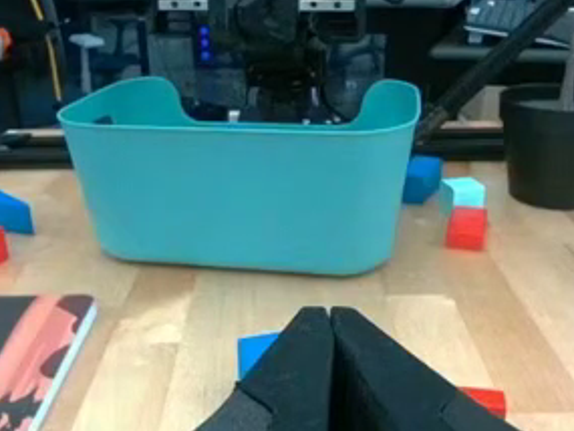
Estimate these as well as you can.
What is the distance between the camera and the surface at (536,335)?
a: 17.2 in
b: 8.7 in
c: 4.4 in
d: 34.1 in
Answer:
a
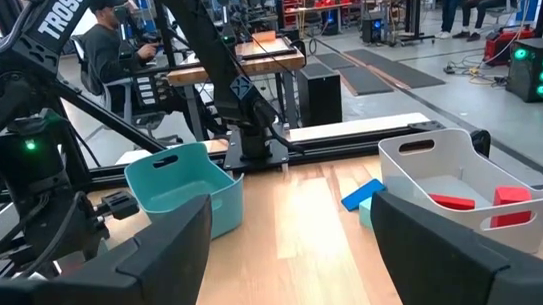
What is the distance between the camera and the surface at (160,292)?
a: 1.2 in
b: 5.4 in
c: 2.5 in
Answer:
c
